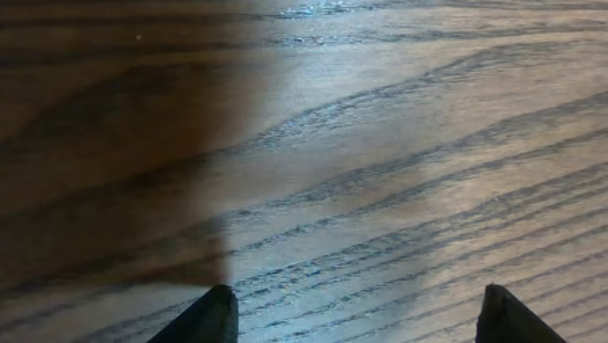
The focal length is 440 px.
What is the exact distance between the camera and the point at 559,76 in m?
0.108

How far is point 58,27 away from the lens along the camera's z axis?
0.087 metres

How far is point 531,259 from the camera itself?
0.125 m

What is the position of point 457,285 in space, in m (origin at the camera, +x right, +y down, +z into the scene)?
(0.044, 0.032, 0.123)

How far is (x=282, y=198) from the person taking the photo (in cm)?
10.5

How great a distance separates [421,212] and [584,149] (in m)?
0.052

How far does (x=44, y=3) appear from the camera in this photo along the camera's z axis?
0.085 metres

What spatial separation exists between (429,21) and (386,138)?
0.096 ft

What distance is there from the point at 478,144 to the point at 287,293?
0.062 meters

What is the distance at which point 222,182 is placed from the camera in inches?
4.00

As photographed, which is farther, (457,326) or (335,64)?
(457,326)

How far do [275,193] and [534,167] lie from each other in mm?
71

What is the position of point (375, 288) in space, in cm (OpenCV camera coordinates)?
(2.0, 3.1, 11.8)

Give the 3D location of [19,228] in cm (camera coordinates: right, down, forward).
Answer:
(-5.8, 1.2, 9.7)

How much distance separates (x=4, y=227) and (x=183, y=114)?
0.140 ft

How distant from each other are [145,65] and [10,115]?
2.7cm

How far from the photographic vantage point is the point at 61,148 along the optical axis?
0.308 feet

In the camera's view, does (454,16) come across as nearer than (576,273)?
Yes

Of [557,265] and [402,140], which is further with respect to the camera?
[557,265]

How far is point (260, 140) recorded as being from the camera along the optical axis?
10.0 cm

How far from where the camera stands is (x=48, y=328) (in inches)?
4.15
